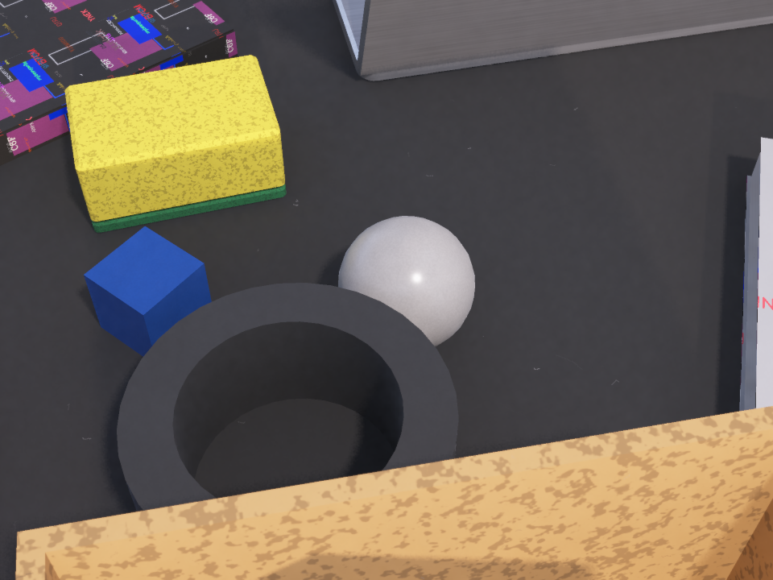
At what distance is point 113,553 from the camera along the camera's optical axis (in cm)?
24.7

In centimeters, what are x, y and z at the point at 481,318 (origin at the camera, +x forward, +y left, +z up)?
(43.8, -3.9, -1.2)

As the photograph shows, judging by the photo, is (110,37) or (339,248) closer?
(339,248)

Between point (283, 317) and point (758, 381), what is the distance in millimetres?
174

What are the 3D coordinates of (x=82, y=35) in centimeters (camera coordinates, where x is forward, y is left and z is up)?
(53.2, 15.2, 12.7)

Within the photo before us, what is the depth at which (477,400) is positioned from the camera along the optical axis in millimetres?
412

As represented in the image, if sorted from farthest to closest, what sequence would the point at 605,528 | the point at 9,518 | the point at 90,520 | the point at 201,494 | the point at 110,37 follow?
the point at 110,37 → the point at 9,518 → the point at 201,494 → the point at 605,528 → the point at 90,520

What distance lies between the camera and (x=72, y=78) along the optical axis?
0.510 meters

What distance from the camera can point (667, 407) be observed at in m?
0.410

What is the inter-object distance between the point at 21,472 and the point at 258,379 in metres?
0.093

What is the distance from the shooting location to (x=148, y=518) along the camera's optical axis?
9.69 inches

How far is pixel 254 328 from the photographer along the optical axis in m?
0.373

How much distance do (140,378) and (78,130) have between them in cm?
14.3

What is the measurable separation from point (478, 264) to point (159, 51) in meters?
0.197

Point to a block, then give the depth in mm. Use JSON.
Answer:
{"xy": [146, 289], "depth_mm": 405}

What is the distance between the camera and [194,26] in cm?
53.7

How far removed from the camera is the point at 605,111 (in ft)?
1.711

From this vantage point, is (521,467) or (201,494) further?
(201,494)
